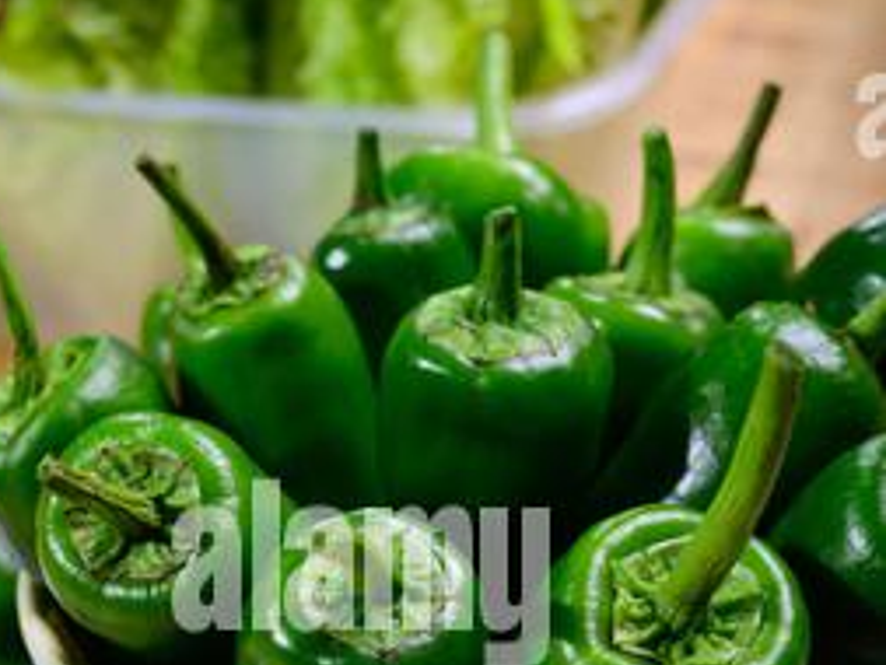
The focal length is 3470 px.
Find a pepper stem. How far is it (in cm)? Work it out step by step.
Pixel: (737, 495)
Edge pixels: (674, 635), (796, 362)
Size in the image = √((796 − 674)² + (635 − 362)²) = 299 px
True size ≈ 3.6 cm
Depth = focal length × true size / size in the image = 3470 × 3.6 / 299 = 41.8 cm
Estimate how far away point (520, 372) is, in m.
0.449
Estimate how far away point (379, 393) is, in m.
0.472
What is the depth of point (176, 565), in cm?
44.0
